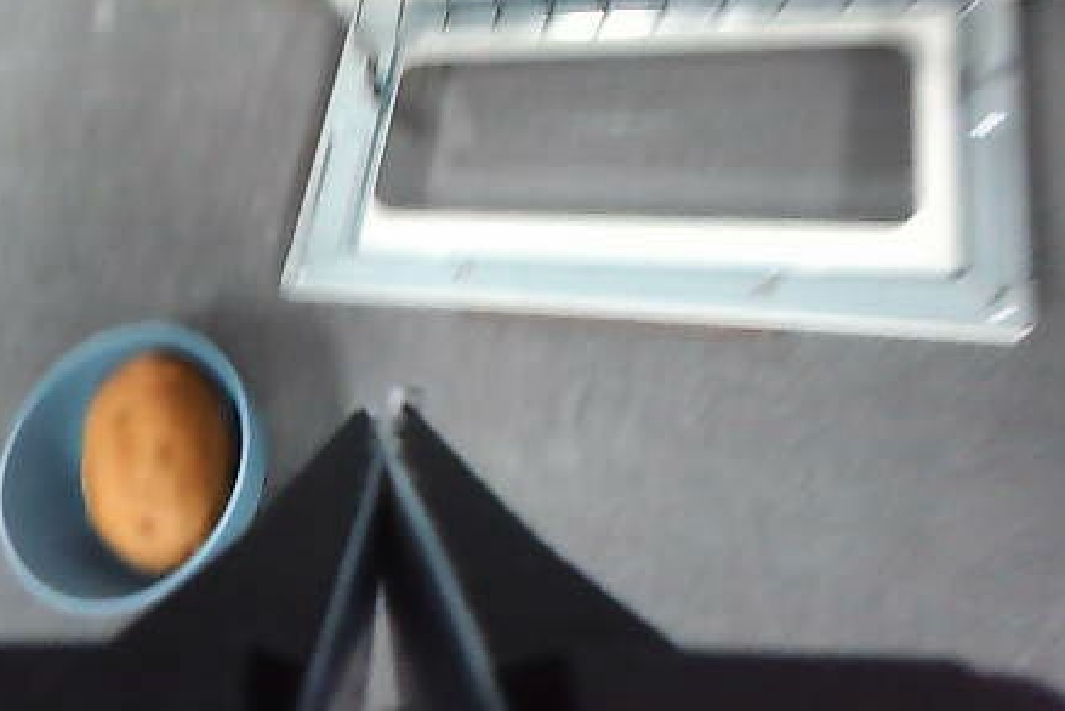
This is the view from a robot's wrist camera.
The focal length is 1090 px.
Camera directions only: what left/right, up/down and forward/back move takes the blue bowl seen at (52,547) to the potato seen at (156,430)? Report lengths in millimetres. A rough figure will do. Count right and up and forward as positive. Answer in JSON.
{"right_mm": 47, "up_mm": 52, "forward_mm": -15}
Robot gripper fingers open to 30 mm: is the potato narrow enough to fit between them? Answer in JSON.
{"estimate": false}
